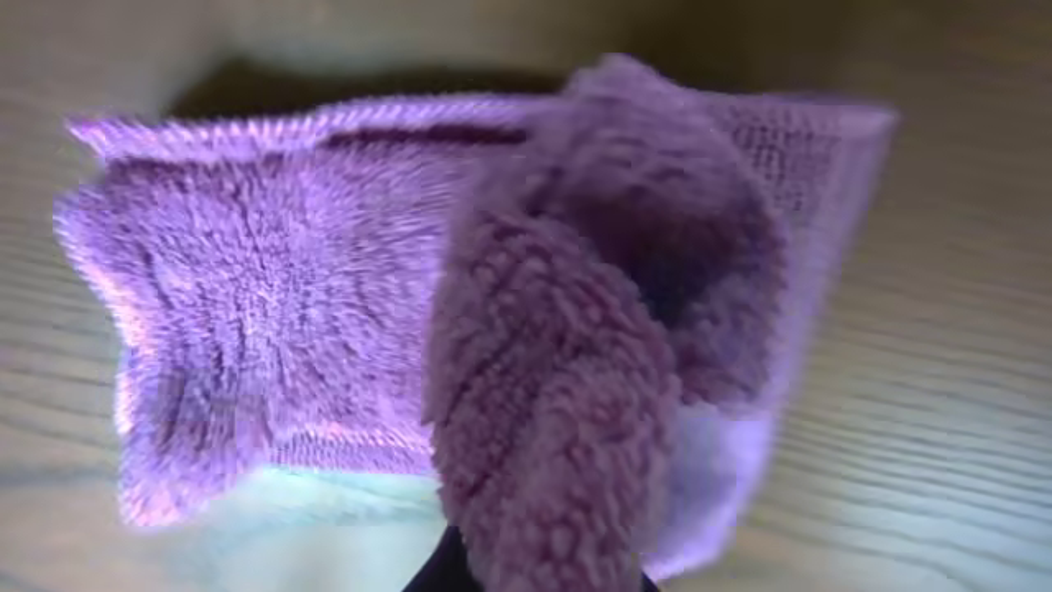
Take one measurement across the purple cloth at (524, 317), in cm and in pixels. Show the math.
Physical size ≈ 18.7 cm
Endpoints: (58, 233), (799, 367)
Size in the image = √((799 − 58)² + (367 − 233)²) = 753 px
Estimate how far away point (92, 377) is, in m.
0.147
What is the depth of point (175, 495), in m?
0.130
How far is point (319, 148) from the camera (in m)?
0.120
